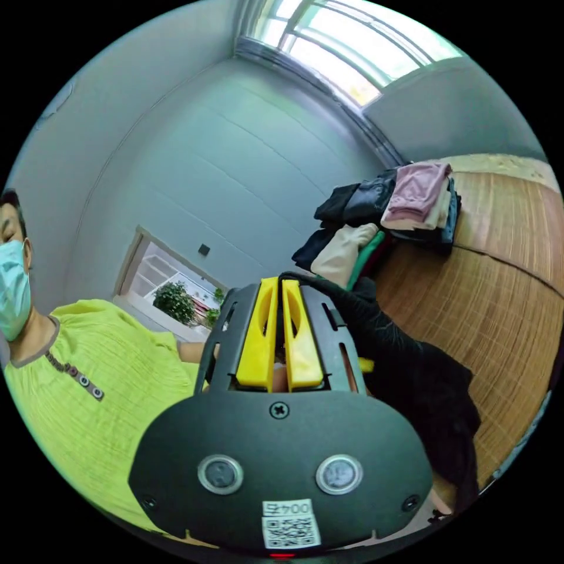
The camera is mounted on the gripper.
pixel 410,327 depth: 454 mm.
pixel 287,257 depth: 1633 mm.
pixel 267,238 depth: 1527 mm.
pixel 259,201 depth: 1402 mm.
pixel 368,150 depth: 1473 mm.
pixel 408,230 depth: 518 mm.
